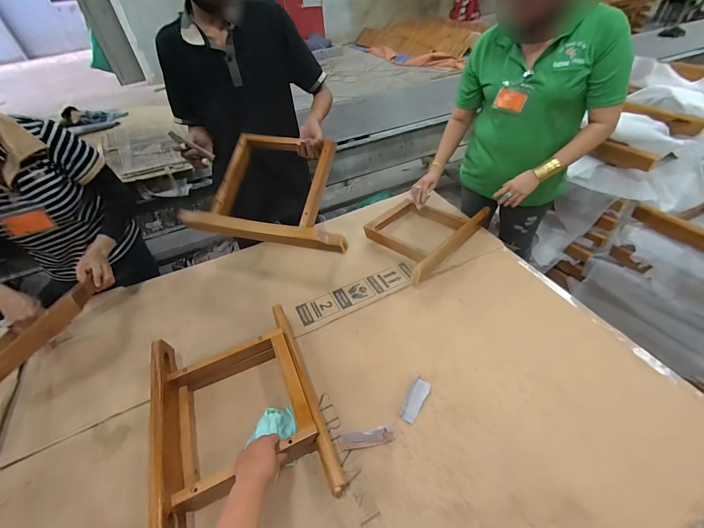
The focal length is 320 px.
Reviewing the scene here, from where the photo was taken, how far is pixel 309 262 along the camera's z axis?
112.7 centimetres

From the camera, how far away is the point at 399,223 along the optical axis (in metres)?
1.295

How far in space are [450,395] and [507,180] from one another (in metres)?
0.814

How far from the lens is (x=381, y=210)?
4.338ft

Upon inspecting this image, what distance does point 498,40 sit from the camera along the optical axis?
1017 mm

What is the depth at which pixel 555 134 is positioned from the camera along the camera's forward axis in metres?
1.054

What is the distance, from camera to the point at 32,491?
0.733 metres

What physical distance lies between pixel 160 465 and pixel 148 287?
2.137ft

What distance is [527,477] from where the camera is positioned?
658 mm

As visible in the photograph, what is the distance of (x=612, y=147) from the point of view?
3.807ft

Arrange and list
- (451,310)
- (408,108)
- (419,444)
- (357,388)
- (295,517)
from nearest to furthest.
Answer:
(295,517) < (419,444) < (357,388) < (451,310) < (408,108)

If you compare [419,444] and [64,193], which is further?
[64,193]

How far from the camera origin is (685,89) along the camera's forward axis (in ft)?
4.153

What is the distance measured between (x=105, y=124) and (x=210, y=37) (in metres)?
1.259

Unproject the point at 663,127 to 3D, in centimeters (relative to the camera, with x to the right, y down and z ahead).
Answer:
(113.1, -49.5, 114.6)

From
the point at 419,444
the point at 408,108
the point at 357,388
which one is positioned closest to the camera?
the point at 419,444

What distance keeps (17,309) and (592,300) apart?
2122 millimetres

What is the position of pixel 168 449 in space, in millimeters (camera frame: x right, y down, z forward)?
(-398, 403, 685)

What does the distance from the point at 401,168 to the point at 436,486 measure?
2.533m

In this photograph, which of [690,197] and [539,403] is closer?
[539,403]

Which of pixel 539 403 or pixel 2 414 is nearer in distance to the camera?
pixel 539 403

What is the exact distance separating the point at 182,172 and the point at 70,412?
3.321 feet

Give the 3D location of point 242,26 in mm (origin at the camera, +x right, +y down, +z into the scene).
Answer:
(-303, -655, 869)
